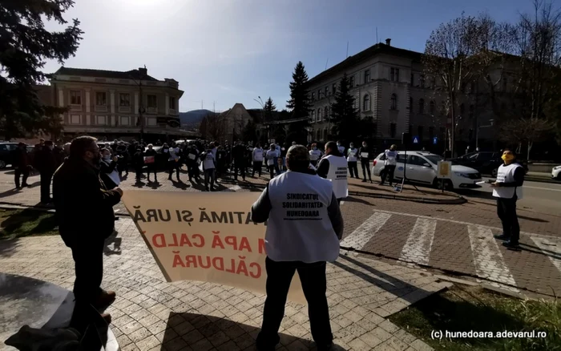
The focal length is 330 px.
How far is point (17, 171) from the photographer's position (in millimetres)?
14352

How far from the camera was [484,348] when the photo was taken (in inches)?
123

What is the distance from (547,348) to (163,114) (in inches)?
2437

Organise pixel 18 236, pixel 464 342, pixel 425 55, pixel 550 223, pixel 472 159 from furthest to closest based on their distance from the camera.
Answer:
pixel 425 55, pixel 472 159, pixel 550 223, pixel 18 236, pixel 464 342

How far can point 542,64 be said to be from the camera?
110 ft

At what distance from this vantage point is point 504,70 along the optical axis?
45219mm

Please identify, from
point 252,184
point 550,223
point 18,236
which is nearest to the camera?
point 18,236

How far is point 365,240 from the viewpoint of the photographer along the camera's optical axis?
721 centimetres

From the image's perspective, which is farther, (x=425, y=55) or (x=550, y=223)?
(x=425, y=55)

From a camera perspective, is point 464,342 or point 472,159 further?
point 472,159

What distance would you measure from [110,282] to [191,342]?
6.59 feet

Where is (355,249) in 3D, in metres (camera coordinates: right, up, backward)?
(1.46, -1.45, -6.52)

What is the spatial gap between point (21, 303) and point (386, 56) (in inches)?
2277

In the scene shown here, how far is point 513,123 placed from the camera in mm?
36250

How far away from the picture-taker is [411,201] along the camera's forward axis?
40.7ft

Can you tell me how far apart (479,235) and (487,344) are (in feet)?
18.0

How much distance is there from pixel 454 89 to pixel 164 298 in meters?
34.9

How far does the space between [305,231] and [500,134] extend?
4720 cm

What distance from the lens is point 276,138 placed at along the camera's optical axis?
62.0 metres

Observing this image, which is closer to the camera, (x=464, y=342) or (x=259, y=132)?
(x=464, y=342)

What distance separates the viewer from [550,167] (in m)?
30.2

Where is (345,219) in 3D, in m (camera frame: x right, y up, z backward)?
(1.79, -1.21, -9.27)

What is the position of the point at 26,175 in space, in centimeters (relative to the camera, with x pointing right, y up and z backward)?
(-1129, 2, -1486)
